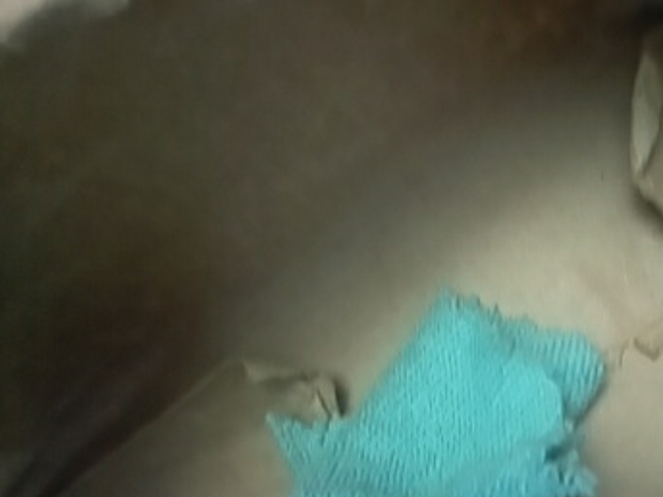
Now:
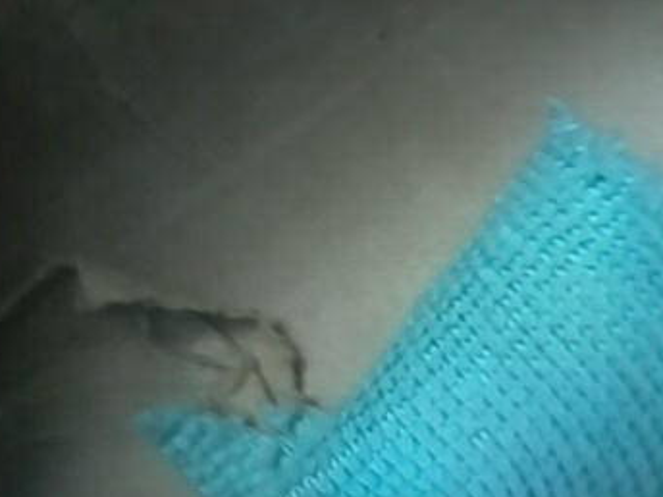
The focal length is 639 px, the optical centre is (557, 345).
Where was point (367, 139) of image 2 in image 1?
[373, 284]
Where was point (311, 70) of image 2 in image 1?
[343, 251]
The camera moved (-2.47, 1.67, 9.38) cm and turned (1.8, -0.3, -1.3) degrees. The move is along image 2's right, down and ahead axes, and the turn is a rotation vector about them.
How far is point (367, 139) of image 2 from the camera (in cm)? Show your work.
Match in image 1: (373, 284)
Lens distortion: small
With the camera's turn undone = (373, 284) rotated by (-1.8, 0.3, 1.3) degrees = (378, 300)
Disparity in y = 300 − 139 = 161 px
Pixels from centre = 300 − 345 = -45 px
Depth = (focal length × move down − pixels from centre × move ahead) ÷ disparity = (639 × 1.67 − (-45) × 9.38) ÷ 161 = (1067.13 − (-422.1)) ÷ 161 = 1489.23 ÷ 161 = 9.2 cm
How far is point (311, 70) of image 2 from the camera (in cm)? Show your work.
Match in image 1: (343, 251)
Lens distortion: too large to triangulate
Depth ≈ 8.9 cm
